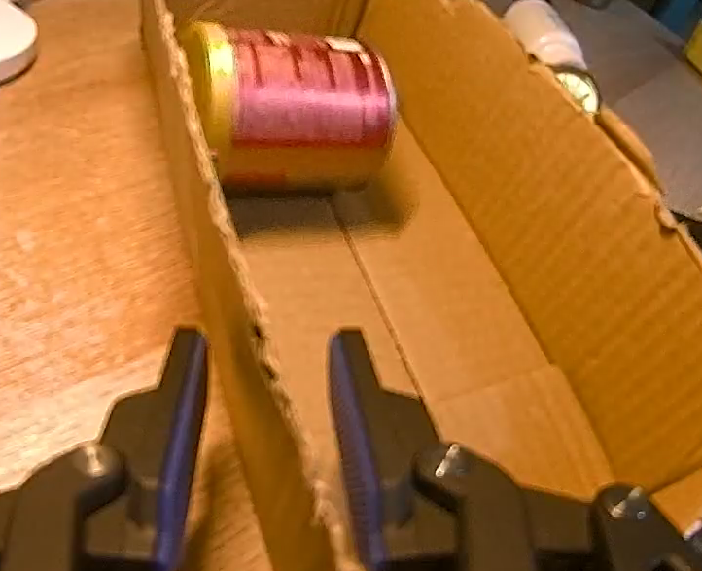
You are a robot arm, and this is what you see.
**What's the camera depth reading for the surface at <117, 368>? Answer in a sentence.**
The range from the camera to the surface at <117, 368> is 15.2 cm.

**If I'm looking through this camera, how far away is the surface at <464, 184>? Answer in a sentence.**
Seen from the camera, the surface at <464, 184> lies at a depth of 23.2 cm.

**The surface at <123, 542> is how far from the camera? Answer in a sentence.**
From where the picture was taken, the surface at <123, 542> is about 7.0 cm away.

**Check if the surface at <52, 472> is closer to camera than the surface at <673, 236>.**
yes

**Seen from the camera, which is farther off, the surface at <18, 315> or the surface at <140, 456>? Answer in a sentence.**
Depth comparison of the surface at <18, 315> and the surface at <140, 456>: the farther is the surface at <18, 315>.

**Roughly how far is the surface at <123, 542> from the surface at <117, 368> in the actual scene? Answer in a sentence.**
A straight line from the surface at <123, 542> to the surface at <117, 368> would be 8.9 cm long.

